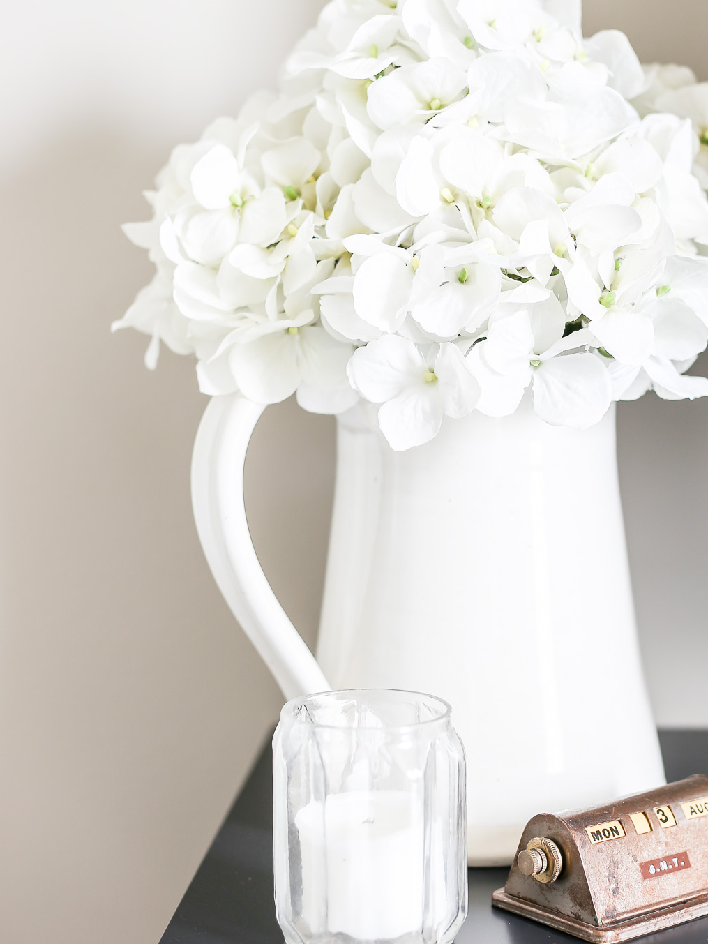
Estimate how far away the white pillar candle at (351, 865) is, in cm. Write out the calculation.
Edge pixels: (359, 791), (359, 939)
Actual span ≈ 5.6 cm
Span in pixels = 939 − 791 = 148 px
Focal length ≈ 3120 px
Depth = focal length × actual span ÷ span in pixels = 3120 × 5.6 ÷ 148 = 118.1 cm
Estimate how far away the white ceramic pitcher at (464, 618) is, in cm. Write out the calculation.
Edge pixels: (205, 556), (628, 556)
Actual span ≈ 17.0 cm
Span in pixels = 628 − 205 = 423 px
Depth = focal length × actual span ÷ span in pixels = 3120 × 17.0 ÷ 423 = 125.4 cm
